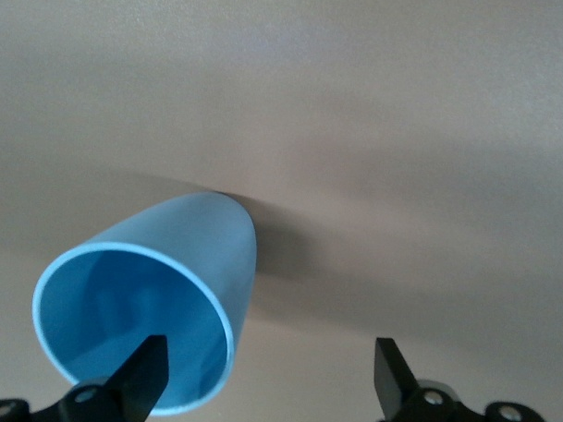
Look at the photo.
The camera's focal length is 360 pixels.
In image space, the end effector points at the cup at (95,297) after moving up.
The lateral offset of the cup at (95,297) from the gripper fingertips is 8 cm left.
